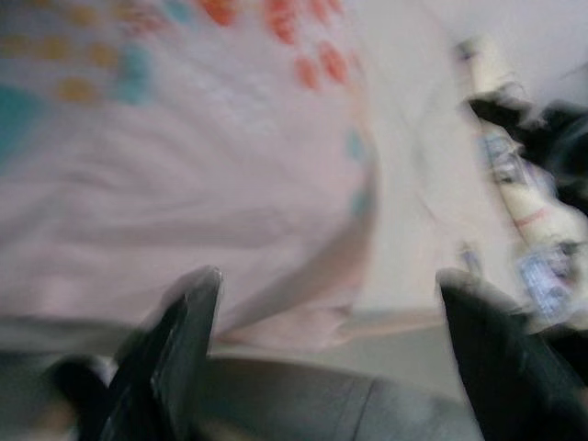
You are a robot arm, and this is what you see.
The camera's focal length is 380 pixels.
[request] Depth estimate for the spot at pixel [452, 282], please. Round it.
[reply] 11 cm
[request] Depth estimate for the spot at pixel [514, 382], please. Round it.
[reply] 8 cm
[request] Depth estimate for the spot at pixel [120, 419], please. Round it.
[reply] 6 cm
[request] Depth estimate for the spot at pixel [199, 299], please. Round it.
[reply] 10 cm
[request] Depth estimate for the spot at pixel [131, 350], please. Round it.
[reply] 8 cm
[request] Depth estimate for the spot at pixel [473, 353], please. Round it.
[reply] 9 cm
